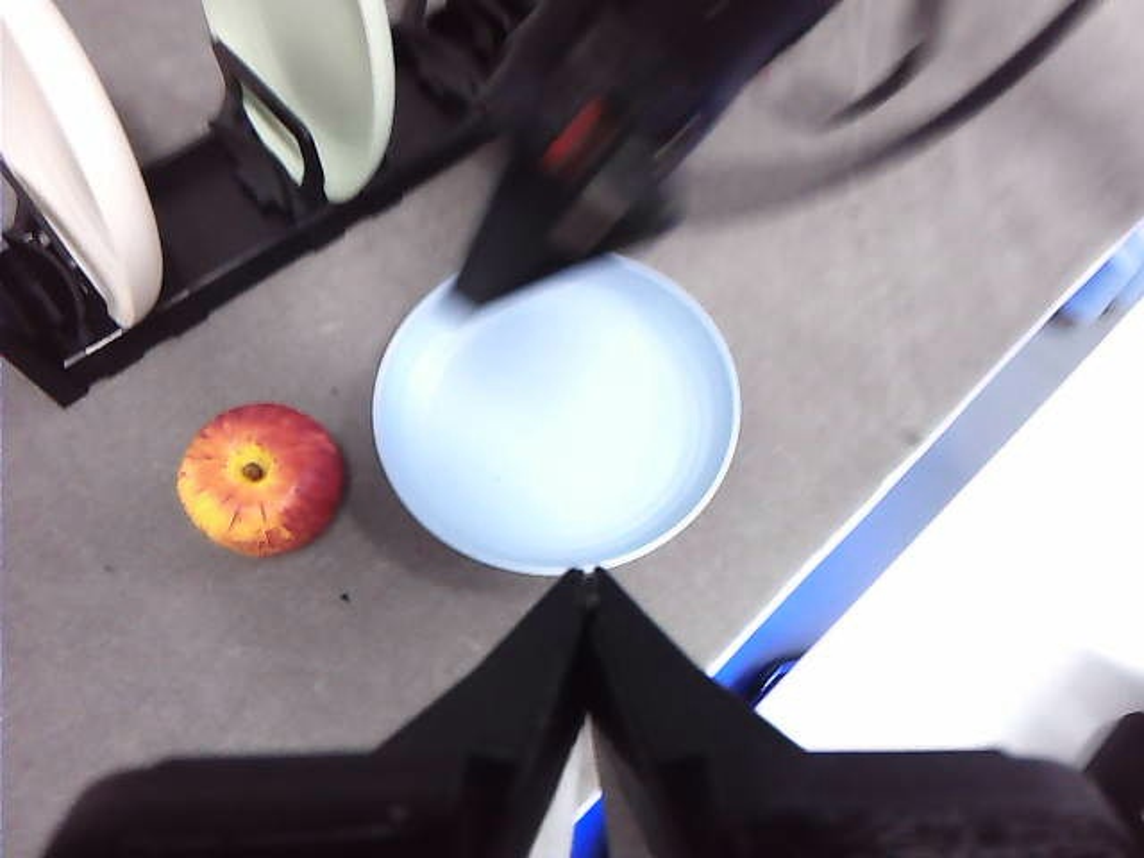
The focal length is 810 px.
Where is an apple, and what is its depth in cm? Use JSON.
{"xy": [260, 481], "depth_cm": 38.1}
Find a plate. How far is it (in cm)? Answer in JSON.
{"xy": [558, 420], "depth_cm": 45.1}
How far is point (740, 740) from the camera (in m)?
0.078
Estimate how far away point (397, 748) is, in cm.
7.9
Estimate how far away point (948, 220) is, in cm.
52.2
